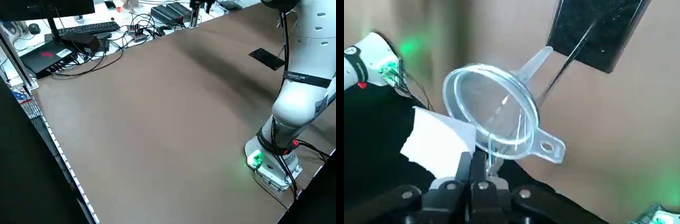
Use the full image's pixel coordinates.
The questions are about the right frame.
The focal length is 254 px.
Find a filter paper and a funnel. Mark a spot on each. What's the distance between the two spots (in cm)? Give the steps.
Filter paper: pixel (436, 139), depth ≈ 17.8 cm
Funnel: pixel (488, 106), depth ≈ 23.5 cm
Difference across the image ≈ 4.0 cm
Depth difference = 23.5 − 17.8 = 5.7 cm
Total distance = √(difference across the image² + depth difference²) = √(4.0² + 5.7²) = 7.0 cm
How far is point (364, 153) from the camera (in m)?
0.854
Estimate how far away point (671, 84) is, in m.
0.434
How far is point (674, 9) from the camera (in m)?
0.375
